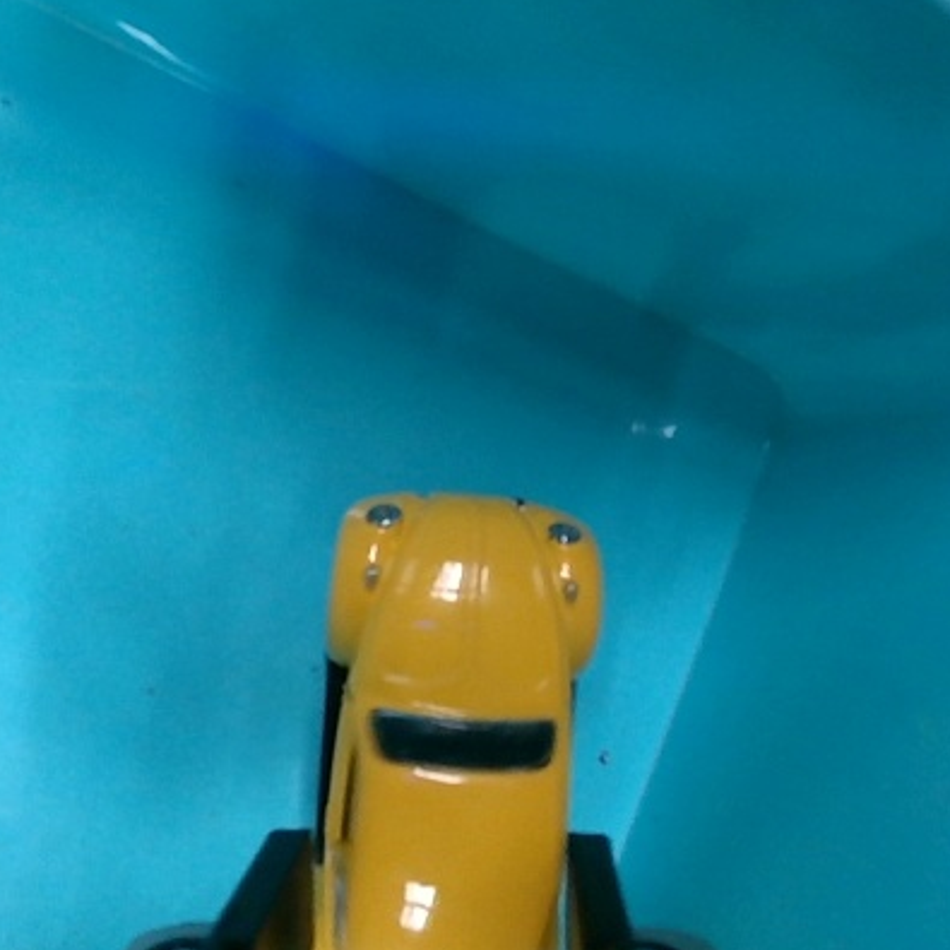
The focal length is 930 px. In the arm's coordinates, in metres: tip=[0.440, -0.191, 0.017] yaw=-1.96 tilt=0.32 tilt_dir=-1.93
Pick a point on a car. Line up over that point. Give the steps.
Car: at (446, 785)
Going straight down, the gripper lands at: (444, 885)
Offset right in the image ≈ -0.004 m
Offset up in the image ≈ 0.024 m
Image right, in the arm's axes = (cos(yaw), sin(yaw)) = (cos(-1.96), sin(-1.96)) = (-0.379, -0.925)
Image up, in the arm's axes = (-sin(yaw), cos(yaw)) = (0.925, -0.379)
Move = offset right * image right + offset up * image up = -0.004 * (-0.379, -0.925) + 0.024 * (0.925, -0.379) = (0.024, -0.005) m
New position = tip + move = (0.440, -0.191) + (0.024, -0.005) = (0.464, -0.196) m
Distance to move = sqrt(0.024^2 + (-0.005)^2) = 0.025 m
Lined up before the move (within 0.02 m)? 0.025 >= 0.02, so no
